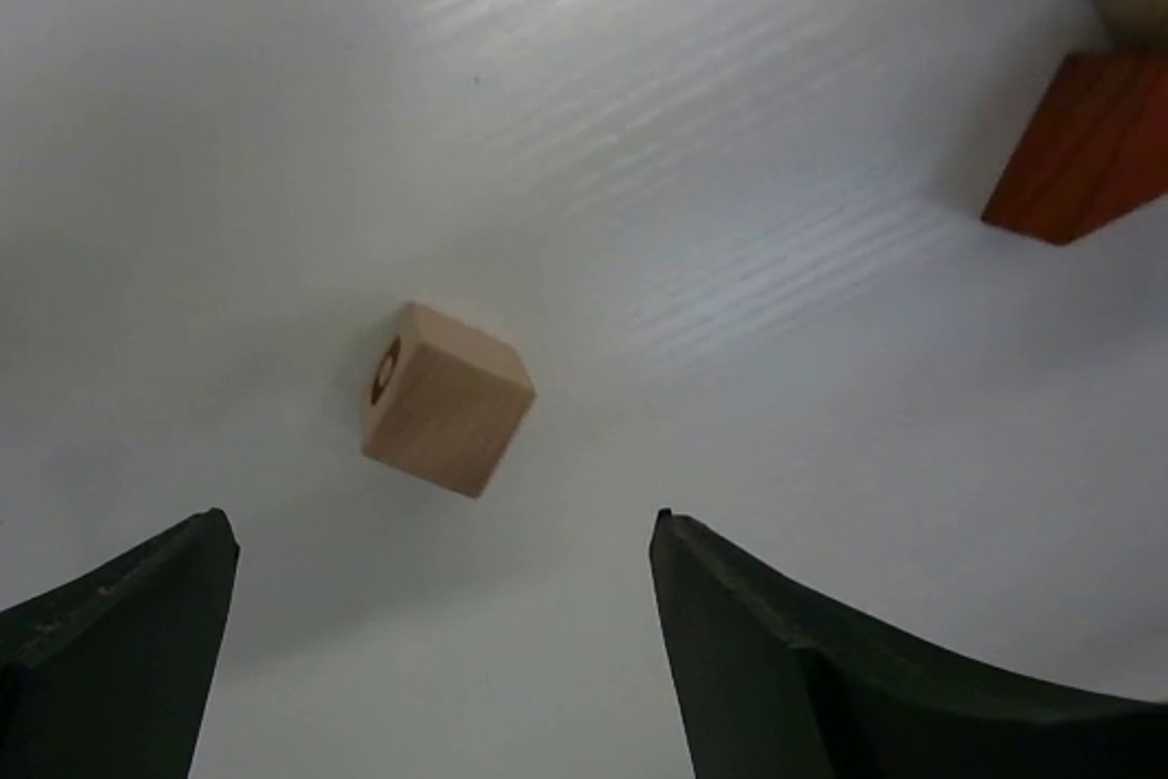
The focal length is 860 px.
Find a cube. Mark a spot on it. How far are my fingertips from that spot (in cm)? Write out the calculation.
Where the fingertips would meet: pixel (437, 530), depth: about 14.9 cm
Cube: pixel (447, 399), depth: about 19.0 cm
Forward = object depth - fingertip depth = 19.0 - 14.9 = 4.1 cm
Right of the fingertips: about 0.0 cm
Down from the fingertips: about -2.4 cm
Distance = sqrt(forward^2 + right^2 + down^2) = sqrt(4.1^2 + 0.0^2 + (-2.4)^2) = 4.8 cm
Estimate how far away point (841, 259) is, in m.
0.215
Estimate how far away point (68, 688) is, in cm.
8.9
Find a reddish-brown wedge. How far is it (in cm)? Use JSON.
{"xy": [1081, 149], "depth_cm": 19.4}
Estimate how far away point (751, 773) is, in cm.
9.5
